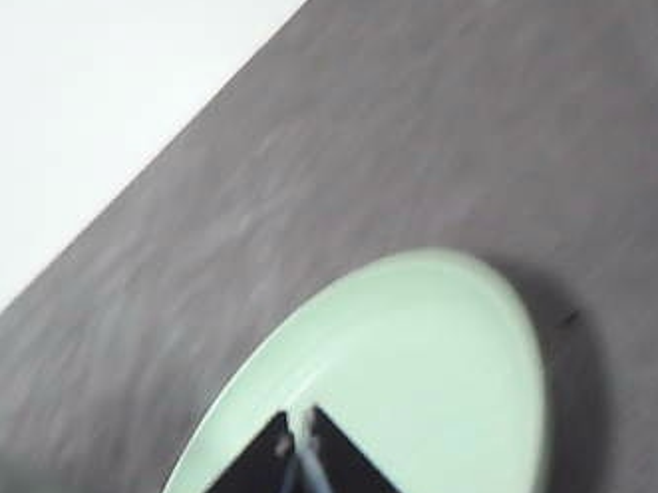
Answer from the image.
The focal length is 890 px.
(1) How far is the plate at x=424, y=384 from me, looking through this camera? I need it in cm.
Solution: 32.9 centimetres
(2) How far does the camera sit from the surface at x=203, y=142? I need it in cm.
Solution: 75.6 centimetres
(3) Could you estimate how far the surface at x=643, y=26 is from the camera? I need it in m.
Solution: 0.366 metres
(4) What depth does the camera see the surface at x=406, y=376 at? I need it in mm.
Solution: 340 millimetres
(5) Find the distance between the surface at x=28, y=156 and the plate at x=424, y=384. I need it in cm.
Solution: 63.8 centimetres
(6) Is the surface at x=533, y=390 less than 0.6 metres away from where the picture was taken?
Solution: Yes
